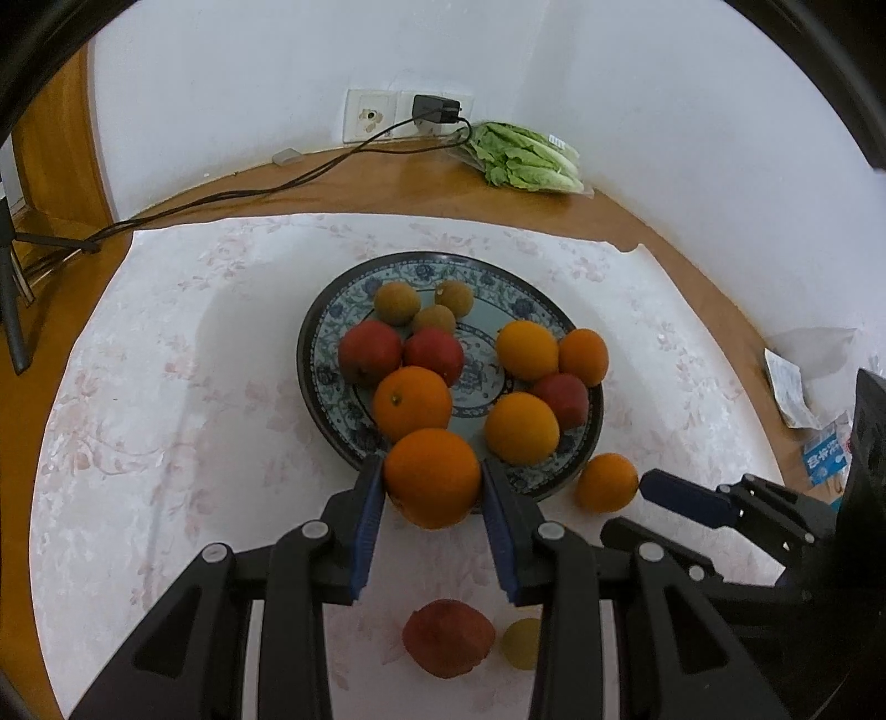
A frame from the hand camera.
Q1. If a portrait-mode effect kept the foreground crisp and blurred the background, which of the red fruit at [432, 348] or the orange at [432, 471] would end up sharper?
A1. the orange

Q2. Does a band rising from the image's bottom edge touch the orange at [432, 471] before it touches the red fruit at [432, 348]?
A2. yes

